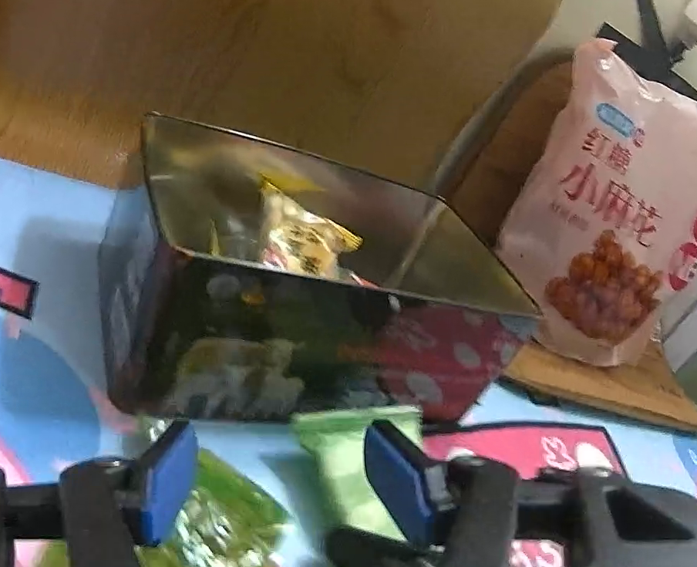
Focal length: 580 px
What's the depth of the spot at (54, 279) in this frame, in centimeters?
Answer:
25.6
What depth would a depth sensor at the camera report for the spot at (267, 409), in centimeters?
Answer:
24.6
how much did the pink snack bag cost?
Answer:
i can't tell what it cost from the photo.
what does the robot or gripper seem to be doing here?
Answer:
it looks like it's picking up small snack packets, probably to put them in the open box.
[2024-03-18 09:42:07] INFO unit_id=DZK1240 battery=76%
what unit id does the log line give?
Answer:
the unit id is DZK1240.
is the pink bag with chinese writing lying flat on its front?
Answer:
no, it's propped upright with its front showing.
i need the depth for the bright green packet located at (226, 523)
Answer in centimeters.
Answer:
19.1
